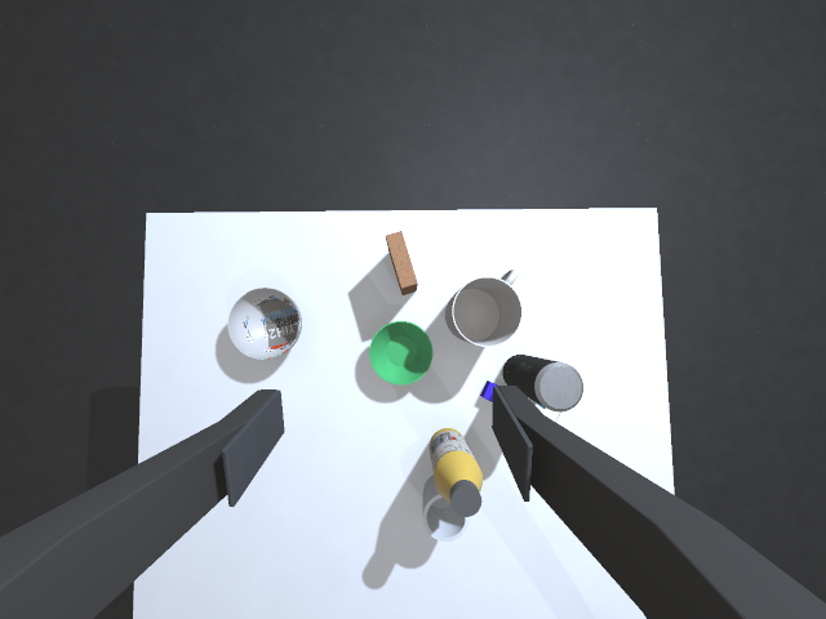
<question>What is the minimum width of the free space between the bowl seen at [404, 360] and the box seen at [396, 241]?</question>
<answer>3.8 cm</answer>
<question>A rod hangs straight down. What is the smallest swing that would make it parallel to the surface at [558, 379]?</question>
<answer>90°</answer>
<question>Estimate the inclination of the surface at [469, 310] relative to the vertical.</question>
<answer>90°</answer>
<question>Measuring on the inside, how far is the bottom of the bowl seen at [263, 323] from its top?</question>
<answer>4.3 cm</answer>
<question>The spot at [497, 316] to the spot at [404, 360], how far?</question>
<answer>14.9 cm</answer>
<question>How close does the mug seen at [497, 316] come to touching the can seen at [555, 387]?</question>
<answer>4.0 cm</answer>
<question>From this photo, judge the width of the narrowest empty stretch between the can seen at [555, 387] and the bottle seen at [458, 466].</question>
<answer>9.6 cm</answer>
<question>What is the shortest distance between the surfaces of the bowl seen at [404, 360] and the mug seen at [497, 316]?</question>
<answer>3.2 cm</answer>
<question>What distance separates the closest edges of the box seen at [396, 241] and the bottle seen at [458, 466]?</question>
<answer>20.1 cm</answer>
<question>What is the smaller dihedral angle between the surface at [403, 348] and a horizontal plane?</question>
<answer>0°</answer>
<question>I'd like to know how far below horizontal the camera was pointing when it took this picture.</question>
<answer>86°</answer>
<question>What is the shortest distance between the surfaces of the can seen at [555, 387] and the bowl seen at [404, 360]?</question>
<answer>10.6 cm</answer>
